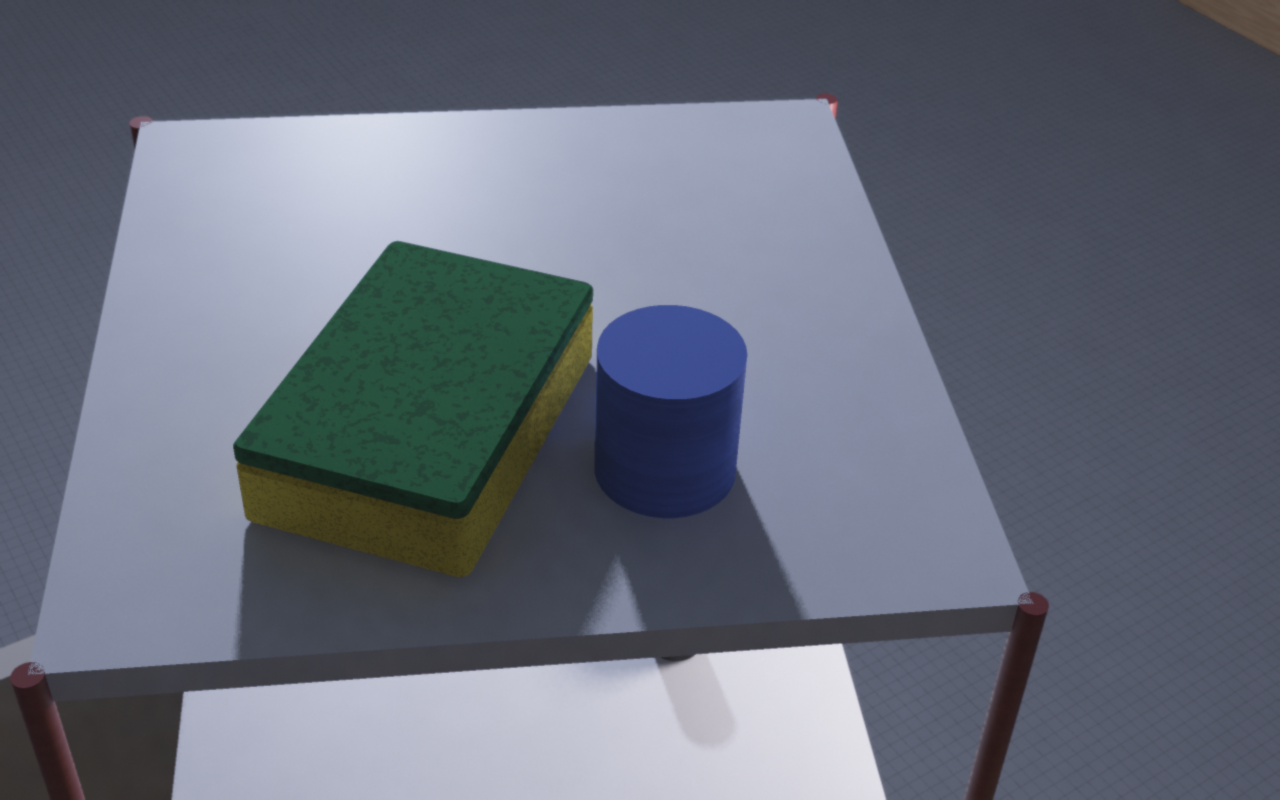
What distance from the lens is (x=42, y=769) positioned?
1.418ft

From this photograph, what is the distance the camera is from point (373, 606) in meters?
0.434

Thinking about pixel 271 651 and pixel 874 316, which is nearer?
pixel 271 651

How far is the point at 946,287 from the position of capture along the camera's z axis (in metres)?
2.602

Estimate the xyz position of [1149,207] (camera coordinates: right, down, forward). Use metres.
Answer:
(0.872, -0.329, 2.798)

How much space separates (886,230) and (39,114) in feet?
4.938

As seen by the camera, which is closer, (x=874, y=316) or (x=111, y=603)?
(x=111, y=603)

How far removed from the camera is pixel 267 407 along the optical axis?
0.450 meters

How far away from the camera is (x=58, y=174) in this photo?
276.1 centimetres

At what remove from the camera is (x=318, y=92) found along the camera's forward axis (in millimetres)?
2996

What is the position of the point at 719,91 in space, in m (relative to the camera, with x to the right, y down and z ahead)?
(0.148, -0.575, 3.048)

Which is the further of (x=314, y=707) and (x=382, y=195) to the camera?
(x=314, y=707)

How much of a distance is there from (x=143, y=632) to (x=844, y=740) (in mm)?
303

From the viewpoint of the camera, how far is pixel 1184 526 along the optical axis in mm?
2205

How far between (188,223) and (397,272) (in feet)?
0.354

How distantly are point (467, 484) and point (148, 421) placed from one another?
0.386 feet

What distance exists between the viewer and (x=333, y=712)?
25.01 inches
